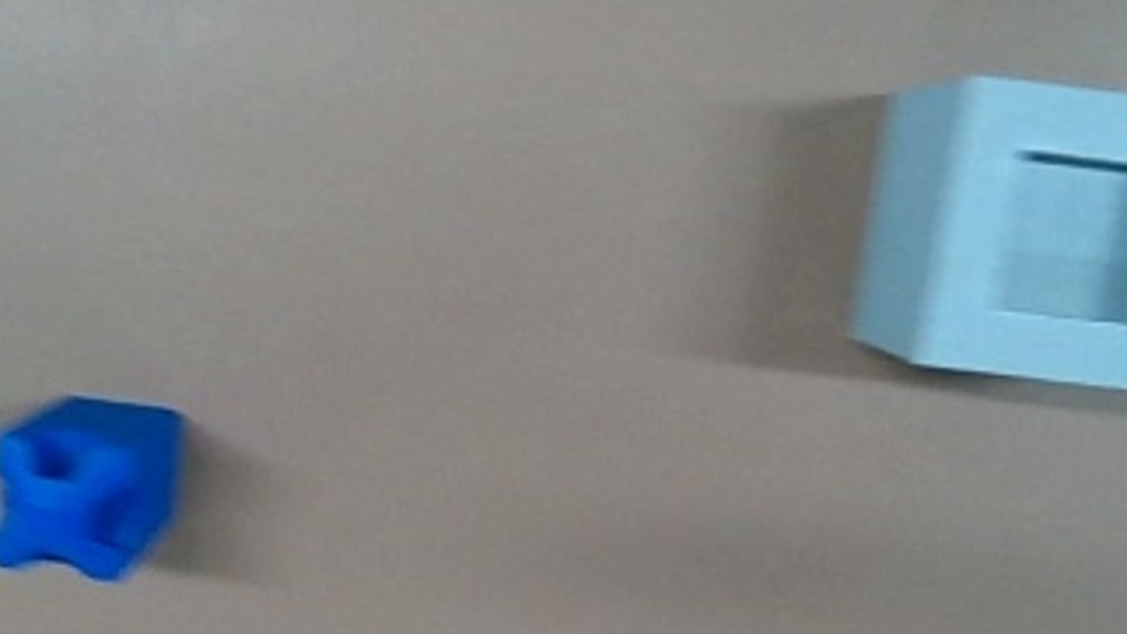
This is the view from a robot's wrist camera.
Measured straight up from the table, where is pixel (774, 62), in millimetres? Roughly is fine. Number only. 0
